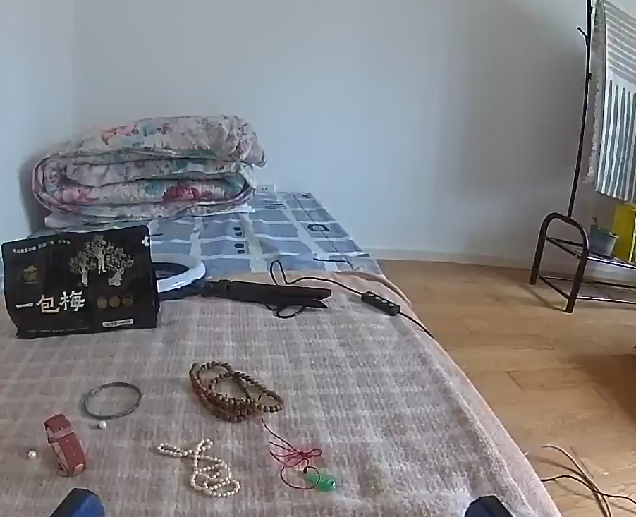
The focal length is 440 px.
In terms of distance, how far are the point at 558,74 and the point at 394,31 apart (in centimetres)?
90.8

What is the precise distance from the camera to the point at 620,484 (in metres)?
0.73

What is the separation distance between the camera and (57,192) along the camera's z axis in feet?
3.93

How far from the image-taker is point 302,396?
461mm

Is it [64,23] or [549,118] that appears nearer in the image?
[64,23]

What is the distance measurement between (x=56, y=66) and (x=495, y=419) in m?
1.79

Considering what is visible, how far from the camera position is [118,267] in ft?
1.88

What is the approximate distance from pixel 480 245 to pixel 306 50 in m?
1.25

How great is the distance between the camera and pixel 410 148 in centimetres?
190.7

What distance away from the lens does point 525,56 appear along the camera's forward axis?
1.84m

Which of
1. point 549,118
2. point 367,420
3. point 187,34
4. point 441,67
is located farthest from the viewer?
point 549,118

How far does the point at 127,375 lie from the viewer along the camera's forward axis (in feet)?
1.55

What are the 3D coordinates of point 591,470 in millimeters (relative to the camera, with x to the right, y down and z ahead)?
(658, 440, 776)

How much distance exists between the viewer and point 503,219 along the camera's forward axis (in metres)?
2.09

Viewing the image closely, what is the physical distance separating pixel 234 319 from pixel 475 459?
397 millimetres

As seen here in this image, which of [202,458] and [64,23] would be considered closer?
[202,458]

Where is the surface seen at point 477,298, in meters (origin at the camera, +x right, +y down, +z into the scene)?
(0.650, 0.139, 1.693)
